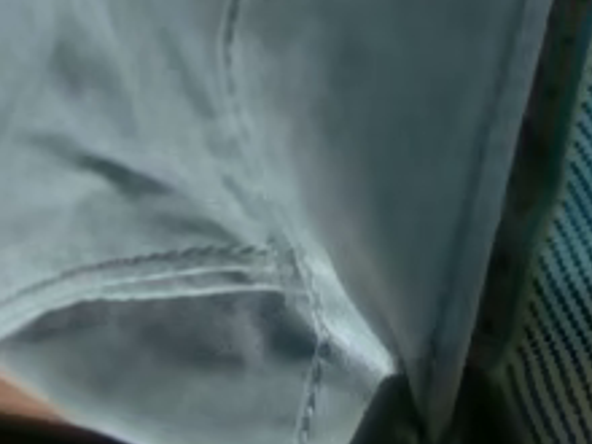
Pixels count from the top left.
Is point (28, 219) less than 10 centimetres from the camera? no
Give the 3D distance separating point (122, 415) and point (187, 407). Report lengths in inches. 1 inch
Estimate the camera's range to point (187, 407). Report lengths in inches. 13 inches
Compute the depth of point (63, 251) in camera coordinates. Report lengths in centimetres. 32 centimetres
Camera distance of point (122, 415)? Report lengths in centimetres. 34 centimetres
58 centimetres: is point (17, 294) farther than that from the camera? no
